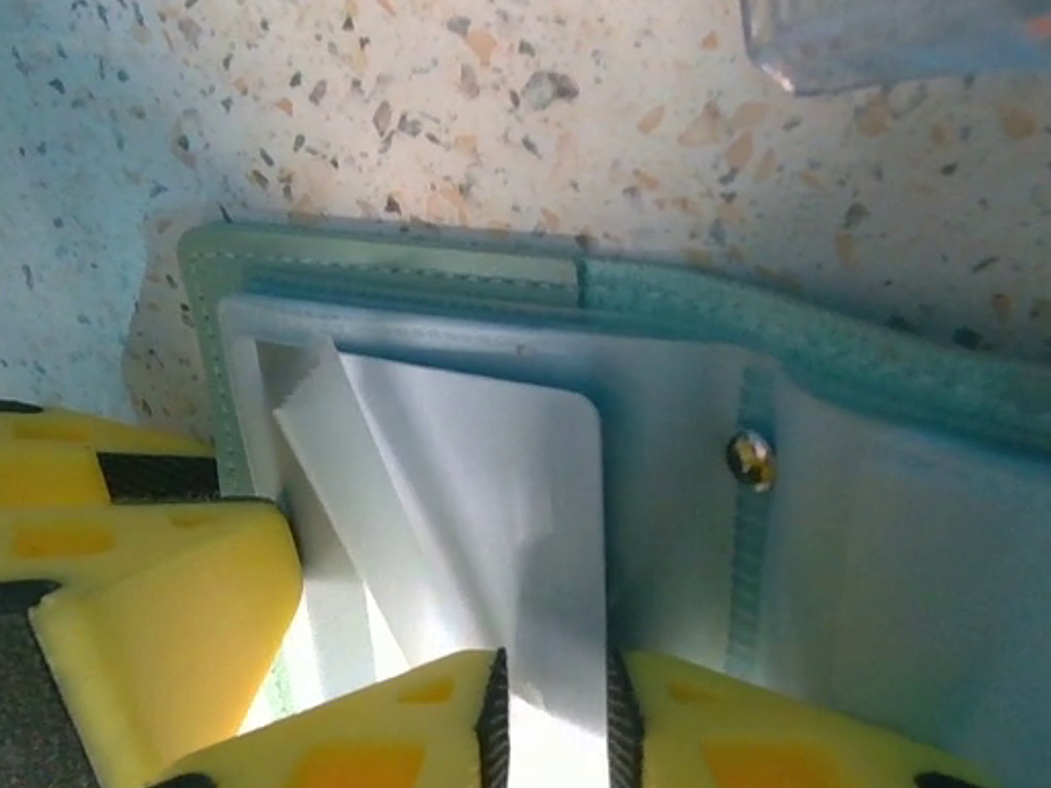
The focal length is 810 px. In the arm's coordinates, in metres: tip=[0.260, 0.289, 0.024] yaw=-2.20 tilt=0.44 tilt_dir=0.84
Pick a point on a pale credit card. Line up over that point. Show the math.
Pale credit card: pixel (500, 506)
Going straight down, the gripper lands at: (575, 660)
Offset right in the picture ≈ -0.009 m
Offset up in the picture ≈ 0.019 m
Picture right, in the arm's axes = (cos(yaw), sin(yaw)) = (cos(-2.20), sin(-2.20)) = (-0.589, -0.808)
Picture up, in the arm's axes = (-sin(yaw), cos(yaw)) = (0.808, -0.589)
Move = offset right × picture right + offset up × picture up = -0.009 × (-0.589, -0.808) + 0.019 × (0.808, -0.589) = (0.021, -0.004) m
Target = tip + move = (0.260, 0.289) + (0.021, -0.004) = (0.281, 0.285) m
Length of the move = √(0.021² + (-0.004)²) = 0.021 m
Lined up already (within 0.02 m)? 0.021 ≥ 0.02, so no
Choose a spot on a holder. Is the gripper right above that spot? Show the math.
Holder: pixel (709, 301)
Going straight down, the gripper lands at: (575, 660)
Offset right in the picture ≈ 0.011 m
Offset up in the picture ≈ 0.044 m
Picture right, in the arm's axes = (cos(yaw), sin(yaw)) = (cos(-2.20), sin(-2.20)) = (-0.589, -0.808)
Picture up, in the arm's axes = (-sin(yaw), cos(yaw)) = (0.808, -0.589)
Move = offset right × picture right + offset up × picture up = 0.011 × (-0.589, -0.808) + 0.044 × (0.808, -0.589) = (0.029, -0.035) m
Target = tip + move = (0.260, 0.289) + (0.029, -0.035) = (0.289, 0.254) m
Length of the move = √(0.029² + (-0.035)²) = 0.045 m
Lined up (within 0.02 m)? 0.045 ≥ 0.02, so no
